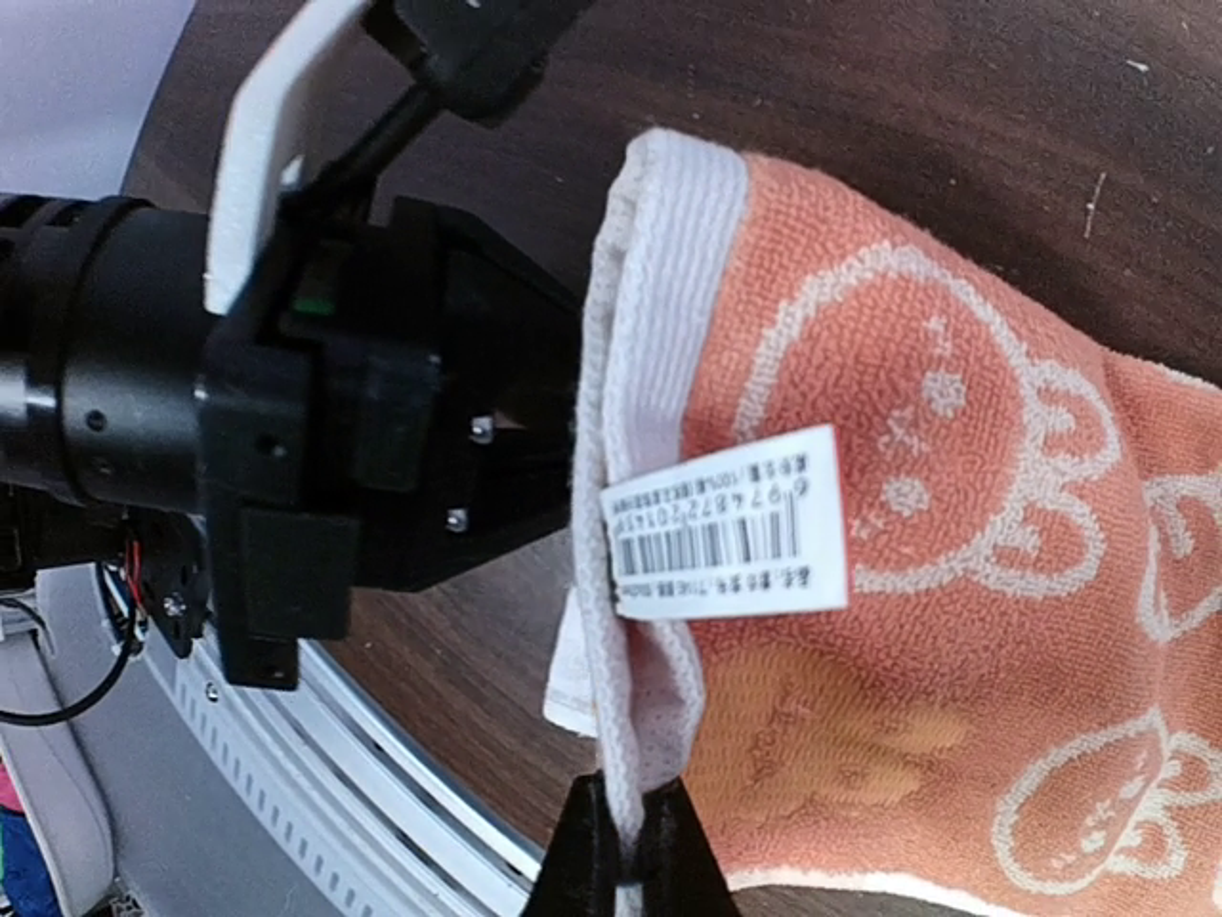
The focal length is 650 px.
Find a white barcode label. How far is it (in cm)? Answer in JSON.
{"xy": [732, 533], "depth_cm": 6.0}
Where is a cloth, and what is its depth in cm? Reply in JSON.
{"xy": [986, 740], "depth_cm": 9.1}
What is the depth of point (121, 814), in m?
0.37
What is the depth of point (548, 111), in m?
0.18
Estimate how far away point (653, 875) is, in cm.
6.7
